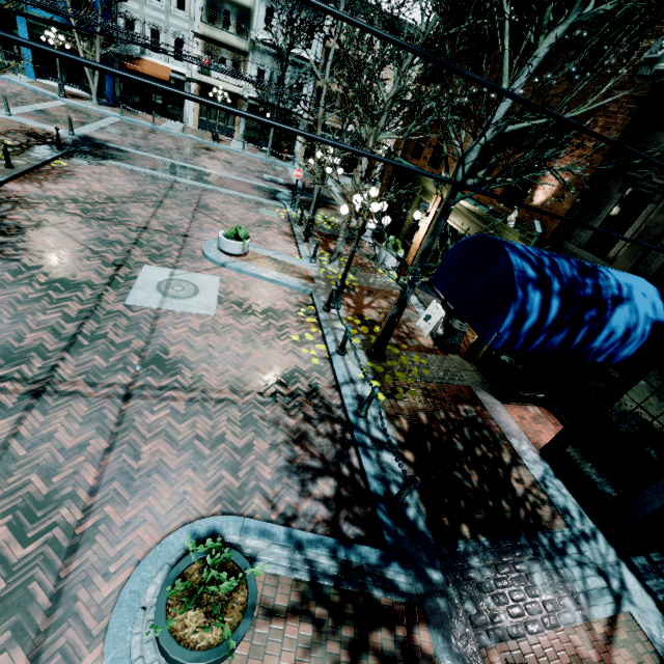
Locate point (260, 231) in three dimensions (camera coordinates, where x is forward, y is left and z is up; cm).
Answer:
(1417, 303, 427)

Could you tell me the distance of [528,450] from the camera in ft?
25.6

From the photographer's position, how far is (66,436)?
202 inches

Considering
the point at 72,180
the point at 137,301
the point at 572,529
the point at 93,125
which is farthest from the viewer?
the point at 93,125

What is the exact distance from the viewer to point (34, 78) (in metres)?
24.2

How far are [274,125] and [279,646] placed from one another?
16.9ft

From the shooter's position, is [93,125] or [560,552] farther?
[93,125]

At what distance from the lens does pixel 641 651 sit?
16.4ft

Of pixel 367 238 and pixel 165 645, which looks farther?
pixel 367 238

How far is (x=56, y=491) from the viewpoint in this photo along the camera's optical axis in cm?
452

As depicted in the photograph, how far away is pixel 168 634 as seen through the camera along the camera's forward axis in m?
3.26

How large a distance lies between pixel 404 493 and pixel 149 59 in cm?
3366

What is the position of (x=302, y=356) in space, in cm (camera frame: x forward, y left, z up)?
(835, 74, -61)

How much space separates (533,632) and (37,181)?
1787 cm

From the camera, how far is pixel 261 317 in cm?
916

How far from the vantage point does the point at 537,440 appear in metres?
8.28

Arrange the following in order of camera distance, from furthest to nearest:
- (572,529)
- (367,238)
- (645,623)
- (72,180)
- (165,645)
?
(367,238) > (72,180) > (572,529) > (645,623) > (165,645)

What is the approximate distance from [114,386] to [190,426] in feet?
5.35

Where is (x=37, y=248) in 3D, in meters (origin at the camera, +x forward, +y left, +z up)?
(8.67, 7.68, 2.18)

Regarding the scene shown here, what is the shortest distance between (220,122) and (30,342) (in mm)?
28816

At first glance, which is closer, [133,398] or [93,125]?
[133,398]

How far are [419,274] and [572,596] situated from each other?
6237 millimetres

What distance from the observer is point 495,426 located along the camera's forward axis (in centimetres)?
820
